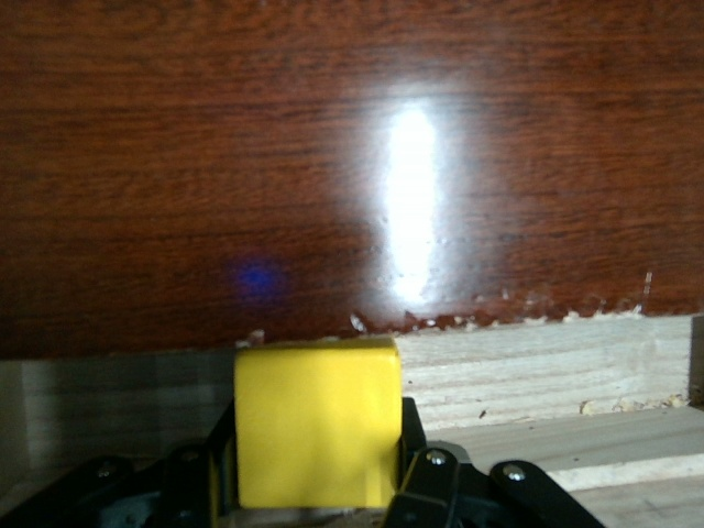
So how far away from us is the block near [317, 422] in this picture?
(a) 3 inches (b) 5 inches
(b)
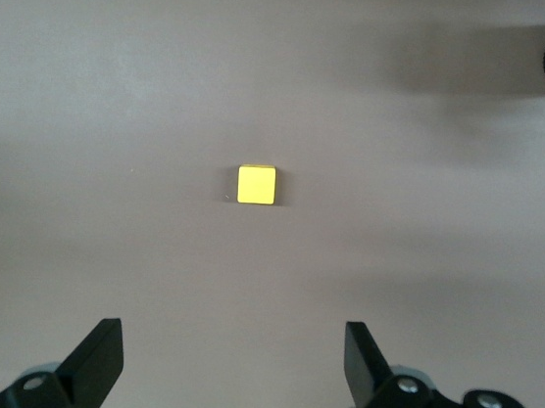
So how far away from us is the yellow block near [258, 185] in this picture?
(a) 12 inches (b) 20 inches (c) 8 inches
(b)
